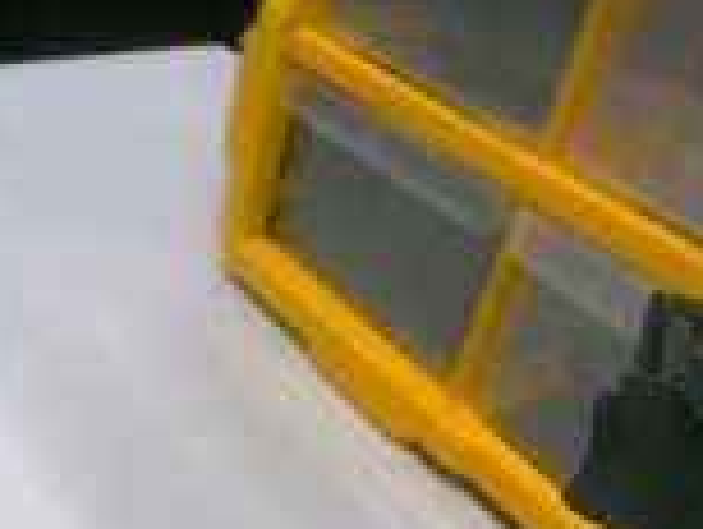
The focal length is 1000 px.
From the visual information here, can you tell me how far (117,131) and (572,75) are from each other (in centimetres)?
31.3

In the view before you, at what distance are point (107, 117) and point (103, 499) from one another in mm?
306

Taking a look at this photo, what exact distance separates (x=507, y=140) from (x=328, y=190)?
0.09 m

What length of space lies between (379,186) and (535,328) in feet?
0.27

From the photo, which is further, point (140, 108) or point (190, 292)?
point (140, 108)

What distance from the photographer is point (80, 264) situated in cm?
43.5

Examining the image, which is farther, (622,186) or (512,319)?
(512,319)

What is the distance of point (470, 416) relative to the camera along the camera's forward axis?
14.50 inches

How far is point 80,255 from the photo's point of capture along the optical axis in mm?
442

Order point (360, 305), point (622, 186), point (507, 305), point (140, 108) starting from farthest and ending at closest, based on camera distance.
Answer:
point (140, 108)
point (360, 305)
point (507, 305)
point (622, 186)

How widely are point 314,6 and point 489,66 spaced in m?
0.08

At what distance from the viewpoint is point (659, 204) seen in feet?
1.00

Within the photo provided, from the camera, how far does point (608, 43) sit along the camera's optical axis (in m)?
0.31

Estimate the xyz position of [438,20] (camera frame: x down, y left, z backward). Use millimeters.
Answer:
(-81, -27, -352)

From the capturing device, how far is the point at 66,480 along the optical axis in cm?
32.2

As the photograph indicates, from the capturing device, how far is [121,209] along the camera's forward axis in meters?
0.49

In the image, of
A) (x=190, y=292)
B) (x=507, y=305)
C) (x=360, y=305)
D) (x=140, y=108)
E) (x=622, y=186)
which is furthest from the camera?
(x=140, y=108)

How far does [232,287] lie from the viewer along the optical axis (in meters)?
0.45

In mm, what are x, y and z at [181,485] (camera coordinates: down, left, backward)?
(75, 58, -336)

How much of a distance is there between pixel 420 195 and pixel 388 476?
100 mm

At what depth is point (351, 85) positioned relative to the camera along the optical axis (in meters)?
0.38

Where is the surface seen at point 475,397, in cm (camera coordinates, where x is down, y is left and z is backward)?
(4.7, -4.1, -36.9)

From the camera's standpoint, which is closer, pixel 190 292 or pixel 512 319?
pixel 512 319
